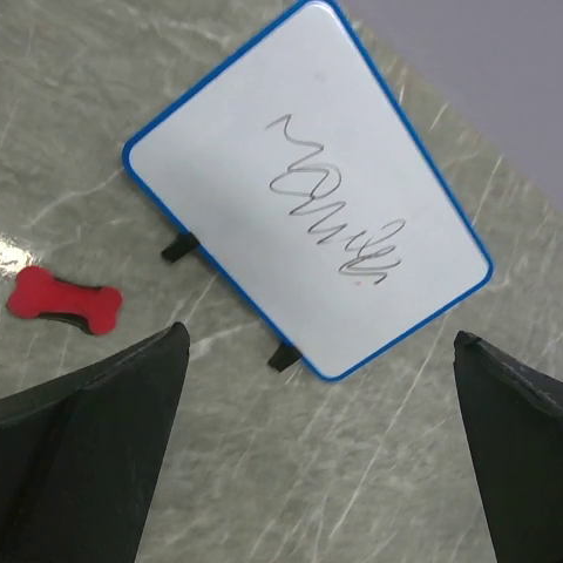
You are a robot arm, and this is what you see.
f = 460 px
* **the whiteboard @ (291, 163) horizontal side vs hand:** Left
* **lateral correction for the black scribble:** Right
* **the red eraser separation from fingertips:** 277 mm
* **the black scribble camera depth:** 429 mm
